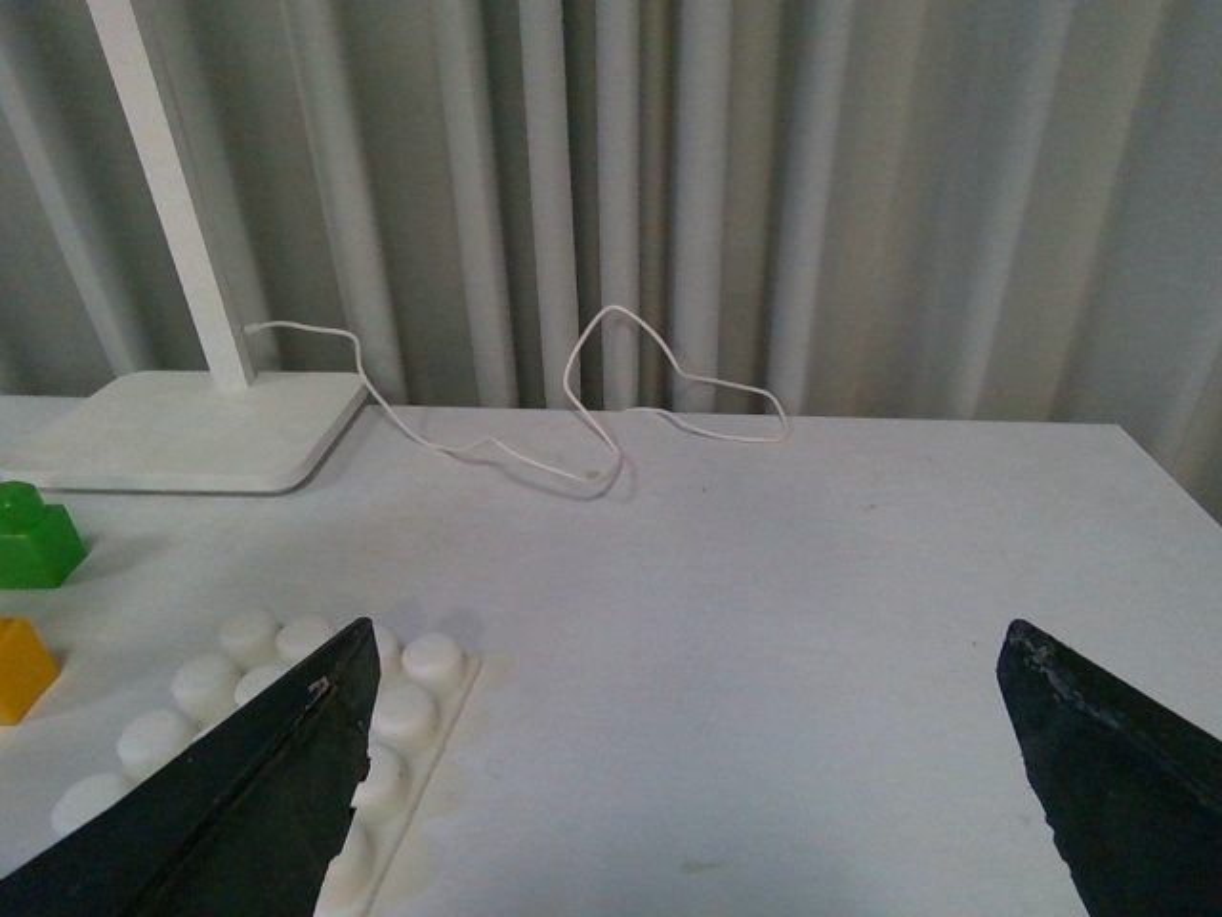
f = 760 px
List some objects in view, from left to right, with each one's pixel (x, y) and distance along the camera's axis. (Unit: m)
1. orange block: [27, 669], 0.351 m
2. green block: [41, 543], 0.416 m
3. white stand: [226, 428], 0.553 m

